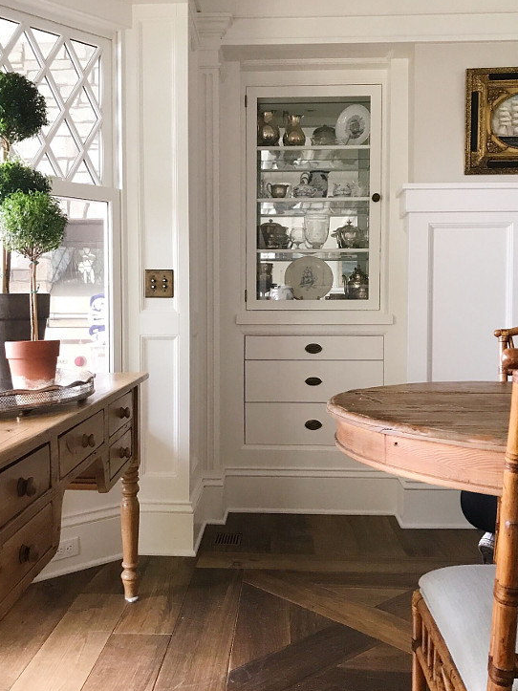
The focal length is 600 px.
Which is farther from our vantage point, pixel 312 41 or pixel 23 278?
pixel 312 41

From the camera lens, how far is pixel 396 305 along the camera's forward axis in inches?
128

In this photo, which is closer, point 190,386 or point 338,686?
point 338,686

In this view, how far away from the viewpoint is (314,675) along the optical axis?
1.77 meters

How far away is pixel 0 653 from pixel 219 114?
2560 mm

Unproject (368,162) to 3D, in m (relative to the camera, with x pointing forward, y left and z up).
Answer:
(3.28, -0.60, 1.00)

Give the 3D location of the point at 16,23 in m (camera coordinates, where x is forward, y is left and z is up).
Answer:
(2.27, 0.93, 1.24)

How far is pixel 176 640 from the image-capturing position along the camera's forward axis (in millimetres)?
1945

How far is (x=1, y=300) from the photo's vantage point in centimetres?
150

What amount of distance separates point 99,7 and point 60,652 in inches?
96.2

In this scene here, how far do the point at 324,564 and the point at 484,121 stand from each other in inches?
88.9

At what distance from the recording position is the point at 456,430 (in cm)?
119

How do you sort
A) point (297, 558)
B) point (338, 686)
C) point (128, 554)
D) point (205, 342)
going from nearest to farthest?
point (338, 686)
point (128, 554)
point (297, 558)
point (205, 342)

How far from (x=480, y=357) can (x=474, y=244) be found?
57 centimetres

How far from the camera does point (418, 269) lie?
3008 mm

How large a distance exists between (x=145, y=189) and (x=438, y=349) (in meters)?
1.62

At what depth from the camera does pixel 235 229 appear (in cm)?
321

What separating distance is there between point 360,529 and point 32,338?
208 cm

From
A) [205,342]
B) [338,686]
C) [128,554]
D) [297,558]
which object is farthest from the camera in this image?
[205,342]

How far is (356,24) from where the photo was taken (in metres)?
2.96

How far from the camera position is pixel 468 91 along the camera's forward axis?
9.86 feet

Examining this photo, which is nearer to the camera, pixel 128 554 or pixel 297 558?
pixel 128 554

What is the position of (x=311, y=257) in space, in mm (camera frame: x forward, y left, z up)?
(3321, -288, 488)
